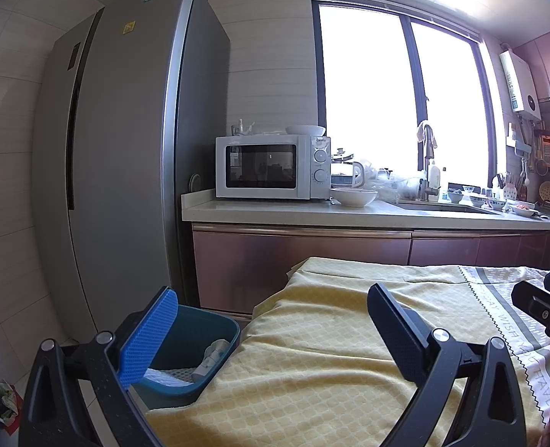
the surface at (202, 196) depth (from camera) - 853 mm
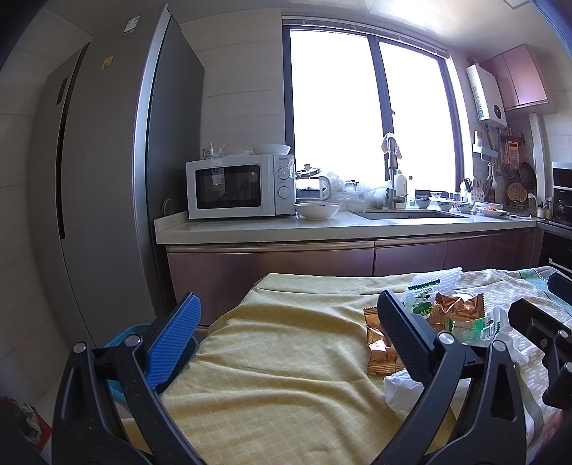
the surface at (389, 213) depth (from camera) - 1136 mm
